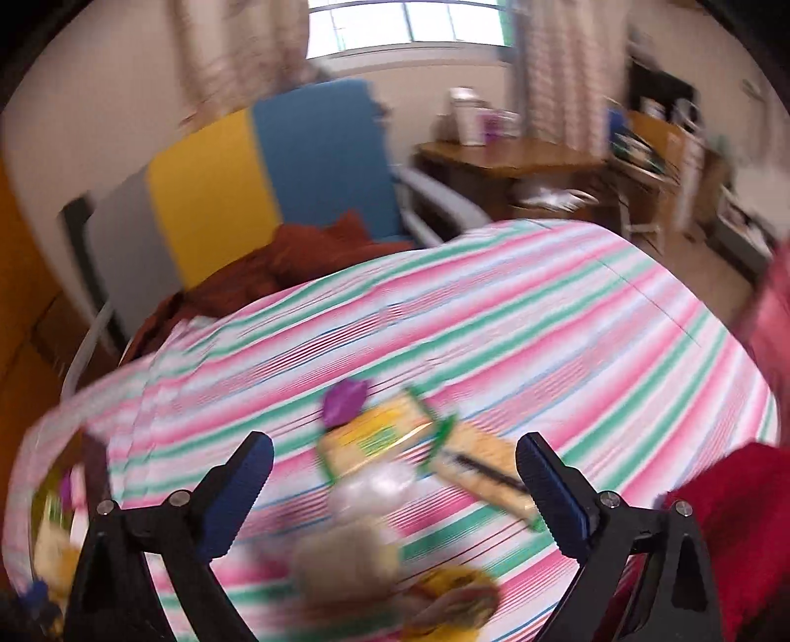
State whether the flat yellow packet at pixel x=484, y=474 lies to the right or left of the purple sachet at pixel x=346, y=398 as seen in the image. Answer: right
Is the 0.8 inches opening of the gripper wide enough for the purple sachet at pixel x=346, y=398? Yes or no? Answer: no
What displacement of the yellow-green packet at pixel x=380, y=437, in camera-frame left/right, up/down and forward/back, would make it coincide with the purple sachet at pixel x=346, y=398? In inches, please. Answer: 1.1 inches to the left, then 1.3 inches up, then 0.3 inches forward
